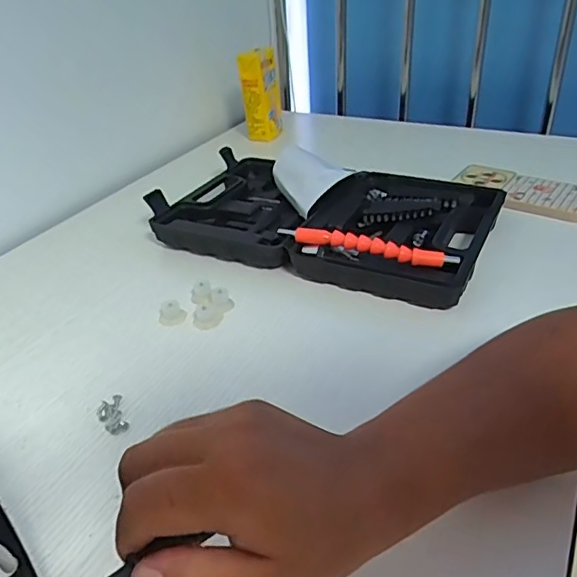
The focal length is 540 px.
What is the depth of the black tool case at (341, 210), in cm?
58.9
